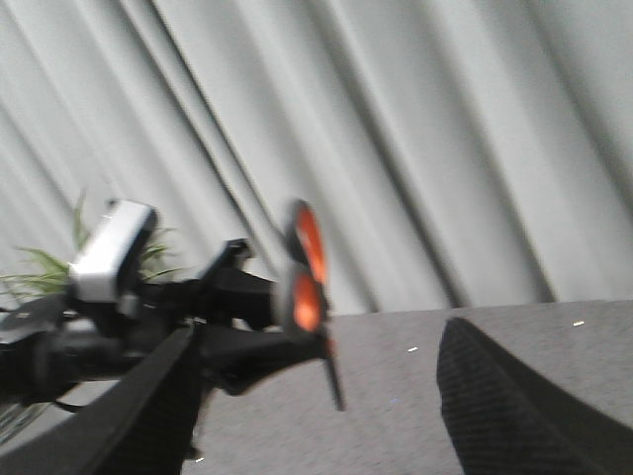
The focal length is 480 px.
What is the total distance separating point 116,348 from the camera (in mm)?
304

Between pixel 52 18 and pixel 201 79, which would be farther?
pixel 52 18

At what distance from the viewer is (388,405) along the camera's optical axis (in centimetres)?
62.7

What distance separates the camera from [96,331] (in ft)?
1.018

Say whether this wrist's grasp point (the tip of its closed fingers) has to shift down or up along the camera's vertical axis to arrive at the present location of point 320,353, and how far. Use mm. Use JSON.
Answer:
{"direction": "down", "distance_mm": 38}

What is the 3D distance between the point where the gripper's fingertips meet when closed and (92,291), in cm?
21.5

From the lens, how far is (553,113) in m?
0.577

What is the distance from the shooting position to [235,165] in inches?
35.76

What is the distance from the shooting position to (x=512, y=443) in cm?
7.7

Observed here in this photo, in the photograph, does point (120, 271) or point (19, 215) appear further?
point (19, 215)

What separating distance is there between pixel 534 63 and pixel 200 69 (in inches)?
20.62

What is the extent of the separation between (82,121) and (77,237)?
1.107 ft

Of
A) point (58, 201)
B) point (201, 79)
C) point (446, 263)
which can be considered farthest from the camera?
point (58, 201)

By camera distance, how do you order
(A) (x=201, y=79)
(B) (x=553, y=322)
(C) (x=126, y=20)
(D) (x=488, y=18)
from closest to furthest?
(D) (x=488, y=18) < (B) (x=553, y=322) < (A) (x=201, y=79) < (C) (x=126, y=20)

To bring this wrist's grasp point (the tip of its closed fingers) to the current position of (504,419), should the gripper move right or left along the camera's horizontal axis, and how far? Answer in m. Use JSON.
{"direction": "right", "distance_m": 0.029}

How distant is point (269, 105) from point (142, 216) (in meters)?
0.543

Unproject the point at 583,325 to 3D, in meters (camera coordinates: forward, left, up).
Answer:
(0.603, -0.324, -0.121)

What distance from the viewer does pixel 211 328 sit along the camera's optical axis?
0.298 metres

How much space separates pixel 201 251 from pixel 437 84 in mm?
630

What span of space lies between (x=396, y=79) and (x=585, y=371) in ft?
1.384

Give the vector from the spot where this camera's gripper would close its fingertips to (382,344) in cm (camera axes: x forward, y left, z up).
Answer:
(64.4, -9.6, -15.3)

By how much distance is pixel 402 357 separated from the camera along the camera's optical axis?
70.6 cm

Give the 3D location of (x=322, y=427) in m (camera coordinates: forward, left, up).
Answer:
(0.641, -0.003, -0.265)

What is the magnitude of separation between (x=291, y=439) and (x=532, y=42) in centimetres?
57.6

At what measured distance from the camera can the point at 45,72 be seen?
1.042 m

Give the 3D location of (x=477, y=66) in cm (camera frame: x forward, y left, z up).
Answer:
(58.9, -18.9, 19.3)

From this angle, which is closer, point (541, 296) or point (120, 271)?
point (120, 271)
